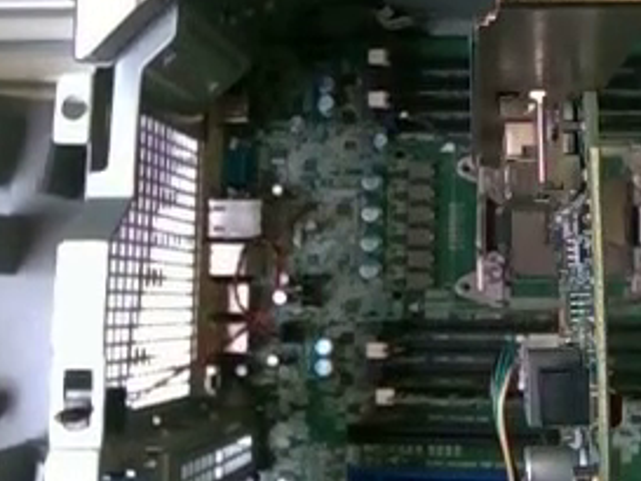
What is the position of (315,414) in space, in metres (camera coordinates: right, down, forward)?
(-0.001, 0.080, 0.439)

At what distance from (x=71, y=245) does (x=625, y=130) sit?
247mm

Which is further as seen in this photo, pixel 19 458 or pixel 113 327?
pixel 19 458

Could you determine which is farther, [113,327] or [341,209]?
[341,209]

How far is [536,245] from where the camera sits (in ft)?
1.37

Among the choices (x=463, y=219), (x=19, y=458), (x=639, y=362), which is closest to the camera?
(x=639, y=362)

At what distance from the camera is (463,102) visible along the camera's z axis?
1.407ft

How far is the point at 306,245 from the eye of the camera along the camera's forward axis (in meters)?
0.45

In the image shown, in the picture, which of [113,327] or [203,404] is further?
[203,404]

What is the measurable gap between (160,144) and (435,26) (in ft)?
0.46

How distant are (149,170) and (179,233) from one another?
4.5 cm

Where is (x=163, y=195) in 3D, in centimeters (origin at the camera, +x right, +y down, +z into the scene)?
(-6.1, -1.8, 38.0)

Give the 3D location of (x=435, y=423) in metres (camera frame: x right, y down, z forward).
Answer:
(0.053, 0.084, 0.423)

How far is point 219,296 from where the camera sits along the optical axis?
43.7cm

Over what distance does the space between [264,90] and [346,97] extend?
41mm

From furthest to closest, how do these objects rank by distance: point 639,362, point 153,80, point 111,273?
point 639,362, point 153,80, point 111,273

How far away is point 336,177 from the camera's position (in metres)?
0.44

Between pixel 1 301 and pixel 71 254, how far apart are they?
0.21 metres

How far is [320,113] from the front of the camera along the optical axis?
0.45 meters

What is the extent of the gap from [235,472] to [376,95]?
177mm

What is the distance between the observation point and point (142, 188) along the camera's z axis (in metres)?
0.35

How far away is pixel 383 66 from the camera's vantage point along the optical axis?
428 millimetres

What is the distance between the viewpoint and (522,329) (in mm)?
415
